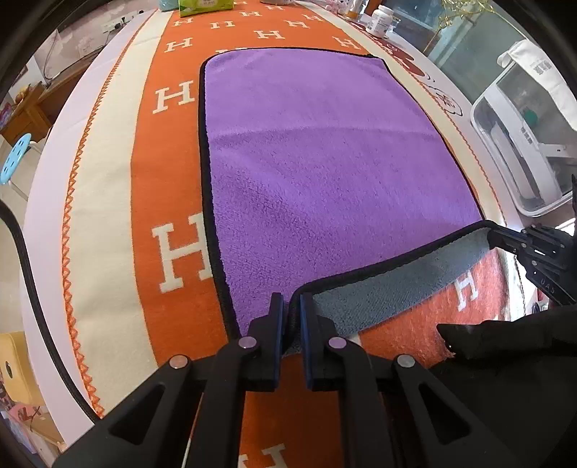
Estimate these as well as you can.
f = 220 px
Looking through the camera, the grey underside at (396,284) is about 134 mm away.
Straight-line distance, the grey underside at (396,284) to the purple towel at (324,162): 108 mm.
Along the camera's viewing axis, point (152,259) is 129 mm out.
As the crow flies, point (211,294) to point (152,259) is 48 mm.
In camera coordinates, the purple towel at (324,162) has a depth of 168 mm.
